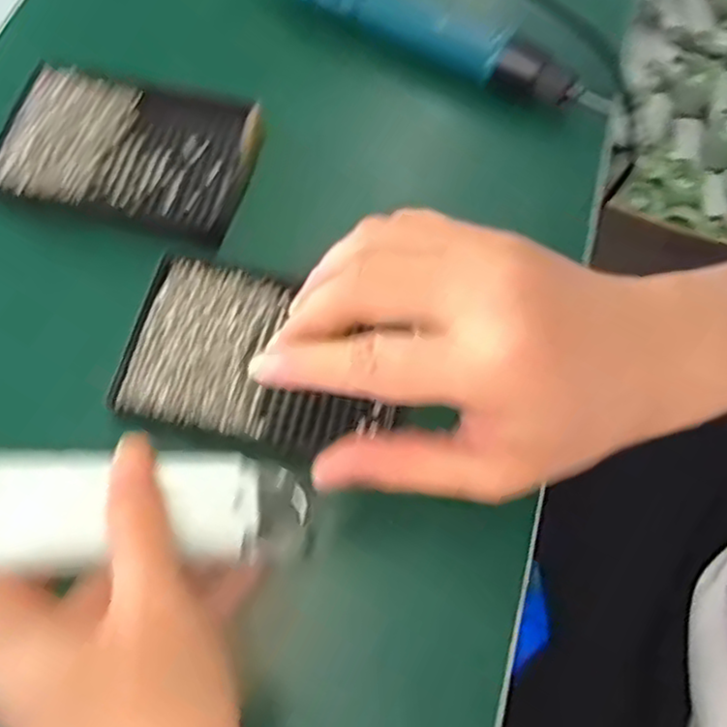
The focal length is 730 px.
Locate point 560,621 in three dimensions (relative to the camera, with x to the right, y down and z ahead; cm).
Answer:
(14.7, 19.3, 56.7)

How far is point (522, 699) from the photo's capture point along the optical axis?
548 mm

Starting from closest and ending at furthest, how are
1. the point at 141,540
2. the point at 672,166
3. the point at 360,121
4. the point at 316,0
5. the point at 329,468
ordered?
the point at 141,540, the point at 329,468, the point at 316,0, the point at 360,121, the point at 672,166

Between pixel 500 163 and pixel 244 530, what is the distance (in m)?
0.32

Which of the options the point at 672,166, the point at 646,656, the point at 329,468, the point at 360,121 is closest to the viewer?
the point at 329,468

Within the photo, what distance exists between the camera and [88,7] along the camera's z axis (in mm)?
482

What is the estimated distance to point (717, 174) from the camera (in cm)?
113.7

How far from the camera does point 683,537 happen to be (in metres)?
0.56

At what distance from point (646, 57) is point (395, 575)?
1.11 metres

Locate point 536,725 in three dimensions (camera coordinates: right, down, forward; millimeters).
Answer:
(123, 258, 542)

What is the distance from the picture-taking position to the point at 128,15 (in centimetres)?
48.6

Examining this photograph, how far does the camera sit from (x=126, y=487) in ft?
0.86

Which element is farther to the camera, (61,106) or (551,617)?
(551,617)

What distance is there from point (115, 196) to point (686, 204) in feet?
3.12

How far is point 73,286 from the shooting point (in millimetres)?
560

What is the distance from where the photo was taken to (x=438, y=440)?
277mm

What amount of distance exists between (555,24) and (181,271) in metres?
0.27

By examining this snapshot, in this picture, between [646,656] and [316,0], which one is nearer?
[316,0]

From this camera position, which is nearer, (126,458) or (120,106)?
(126,458)

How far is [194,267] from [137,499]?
5.97 inches

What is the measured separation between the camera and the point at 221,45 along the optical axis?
494 mm

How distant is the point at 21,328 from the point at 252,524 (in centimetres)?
34.3

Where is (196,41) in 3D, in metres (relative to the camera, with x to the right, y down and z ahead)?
(-0.117, -0.225, 0.494)
